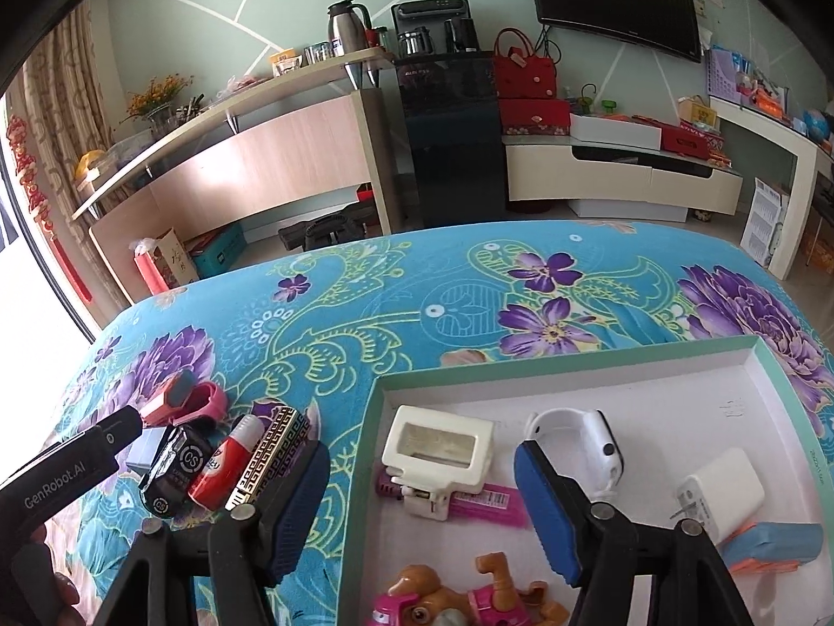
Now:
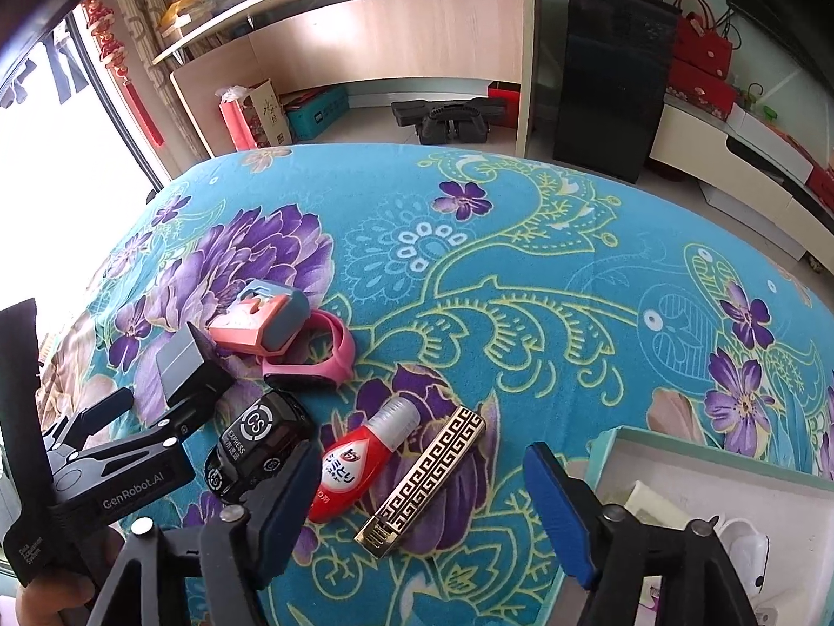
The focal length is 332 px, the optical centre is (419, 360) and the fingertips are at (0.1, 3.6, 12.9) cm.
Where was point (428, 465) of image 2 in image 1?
[264, 446]
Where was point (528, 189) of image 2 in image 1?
[338, 263]
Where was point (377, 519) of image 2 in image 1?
[236, 489]
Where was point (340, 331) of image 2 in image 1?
[214, 388]
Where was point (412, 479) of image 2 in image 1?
[255, 457]
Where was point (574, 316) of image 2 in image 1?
[366, 333]
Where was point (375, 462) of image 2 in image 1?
[235, 455]
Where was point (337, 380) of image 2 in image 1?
[215, 418]
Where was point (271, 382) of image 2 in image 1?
[189, 435]
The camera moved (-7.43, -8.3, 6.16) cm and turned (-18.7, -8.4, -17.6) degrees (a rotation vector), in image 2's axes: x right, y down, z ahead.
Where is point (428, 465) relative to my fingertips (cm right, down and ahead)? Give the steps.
Same point in image 1: (264, 446)
Lens distortion: large, but it has little effect on this depth
Corrected for the turn = (264, 446) rotated by (18.7, 8.4, 17.6) degrees = (319, 295)
Parallax in y = 295 - 465 = -170 px
Pixels from centre = 295 - 360 = -65 px
Depth = (focal length * move down - pixels from centre * move ahead) / parallax = (332 * (-8.3) - (-65) * 6.16) / (-170) = (-2755.6 - (-400.4)) / (-170) = -2355.2 / (-170) = 13.9 cm
Right of the camera: about 0.4 cm
Down from the camera: about 4.6 cm
From the fingertips = (right, down, depth) - fingertips = (0.4, 4.6, 13.9) - (0.1, 3.6, 12.9) = (0.3, 1.0, 1.0) cm
Between the fingers? maybe
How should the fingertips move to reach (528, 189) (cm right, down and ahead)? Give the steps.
Same point in image 1: (338, 263)
Lens distortion: too large to triangulate
Depth by eye: about 22.1 cm
Right of the camera: about 8.4 cm
Down from the camera: about -13.1 cm
From the fingertips = (right, down, depth) - fingertips = (8.4, -13.1, 22.1) - (0.1, 3.6, 12.9) = (8.3, -16.7, 9.2) cm
Between the fingers? no
